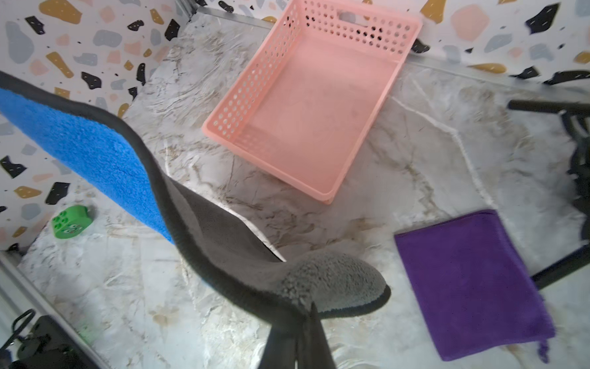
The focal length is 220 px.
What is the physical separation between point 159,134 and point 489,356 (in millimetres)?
687

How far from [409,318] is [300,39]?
542mm

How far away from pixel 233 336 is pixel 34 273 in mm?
456

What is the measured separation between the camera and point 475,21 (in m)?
0.37

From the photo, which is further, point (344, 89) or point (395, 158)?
point (344, 89)

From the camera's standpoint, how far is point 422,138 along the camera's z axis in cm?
39.2

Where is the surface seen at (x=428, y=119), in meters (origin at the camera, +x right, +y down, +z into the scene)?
(0.242, -0.109, 0.399)

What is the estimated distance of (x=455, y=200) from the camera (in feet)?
1.16

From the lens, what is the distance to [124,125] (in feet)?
0.33

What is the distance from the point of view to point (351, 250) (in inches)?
14.25

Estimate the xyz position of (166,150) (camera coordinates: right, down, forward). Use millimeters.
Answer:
(-284, -70, 495)

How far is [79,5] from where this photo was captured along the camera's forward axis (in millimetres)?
468

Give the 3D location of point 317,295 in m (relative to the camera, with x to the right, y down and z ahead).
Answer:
(0.008, 0.038, 0.082)

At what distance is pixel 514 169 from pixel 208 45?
691mm

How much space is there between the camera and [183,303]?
388mm

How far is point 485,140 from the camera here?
14.56 inches

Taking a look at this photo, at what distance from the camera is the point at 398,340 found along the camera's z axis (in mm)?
316

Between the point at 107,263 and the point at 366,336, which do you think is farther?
the point at 107,263

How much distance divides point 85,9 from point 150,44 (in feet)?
0.47

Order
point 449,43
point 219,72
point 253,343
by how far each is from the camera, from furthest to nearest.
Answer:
point 219,72 > point 449,43 > point 253,343

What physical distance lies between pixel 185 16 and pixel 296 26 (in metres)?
0.39

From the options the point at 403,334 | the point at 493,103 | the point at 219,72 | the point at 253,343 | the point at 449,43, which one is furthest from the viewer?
the point at 219,72

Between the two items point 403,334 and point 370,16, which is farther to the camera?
point 370,16
